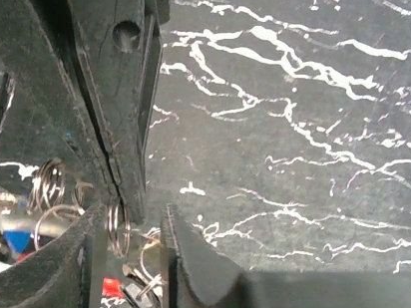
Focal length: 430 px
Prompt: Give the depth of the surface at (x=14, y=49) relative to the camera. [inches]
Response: about 4.4 in

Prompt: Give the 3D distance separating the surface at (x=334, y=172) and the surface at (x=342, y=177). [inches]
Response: about 0.3 in

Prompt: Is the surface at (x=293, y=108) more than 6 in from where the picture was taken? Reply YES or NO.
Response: YES

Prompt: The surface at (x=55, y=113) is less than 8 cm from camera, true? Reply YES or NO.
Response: NO

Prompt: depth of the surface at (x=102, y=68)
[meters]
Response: about 0.123 m

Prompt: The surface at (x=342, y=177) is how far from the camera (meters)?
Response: about 0.324 m

